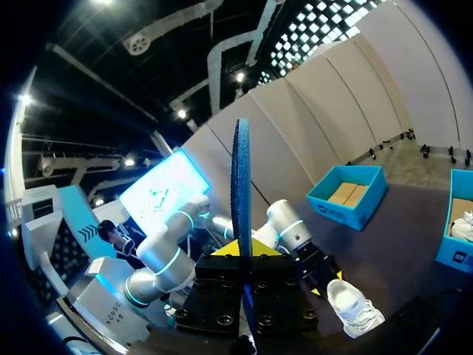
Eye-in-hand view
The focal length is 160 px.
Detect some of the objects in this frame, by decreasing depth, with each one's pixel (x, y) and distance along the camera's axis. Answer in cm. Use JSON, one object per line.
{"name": "large display screen", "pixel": [151, 200], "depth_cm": 159.7}
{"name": "brown cardboard box", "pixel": [344, 191], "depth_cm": 83.3}
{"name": "brown cardboard box", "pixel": [356, 196], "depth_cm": 71.8}
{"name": "blue box", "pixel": [356, 218], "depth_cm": 52.3}

